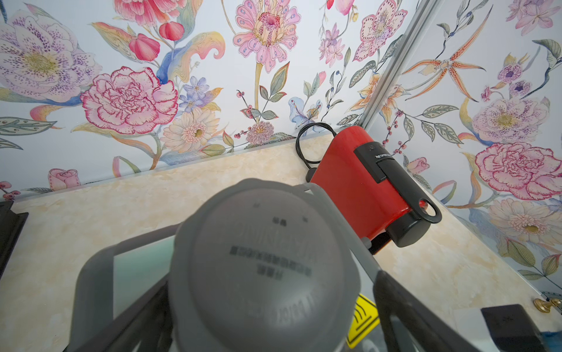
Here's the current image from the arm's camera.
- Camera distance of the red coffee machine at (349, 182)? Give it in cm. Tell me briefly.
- 35 centimetres, roughly.
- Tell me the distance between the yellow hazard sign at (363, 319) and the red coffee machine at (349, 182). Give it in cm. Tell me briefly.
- Just about 27 centimetres.
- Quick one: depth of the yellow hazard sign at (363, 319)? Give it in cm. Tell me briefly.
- About 10 centimetres from the camera.
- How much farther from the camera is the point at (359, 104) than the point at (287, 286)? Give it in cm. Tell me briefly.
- About 68 centimetres.
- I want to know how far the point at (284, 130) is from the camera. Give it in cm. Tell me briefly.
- I'd say 63 centimetres.
